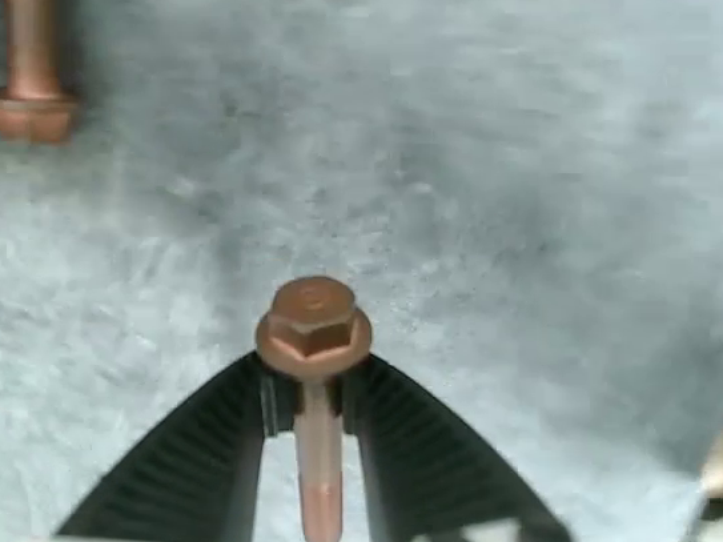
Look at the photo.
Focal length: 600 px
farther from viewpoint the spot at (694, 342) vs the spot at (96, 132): The spot at (694, 342)
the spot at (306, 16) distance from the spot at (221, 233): 5.6 cm
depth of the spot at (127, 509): 8.4 cm
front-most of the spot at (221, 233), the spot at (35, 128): The spot at (35, 128)
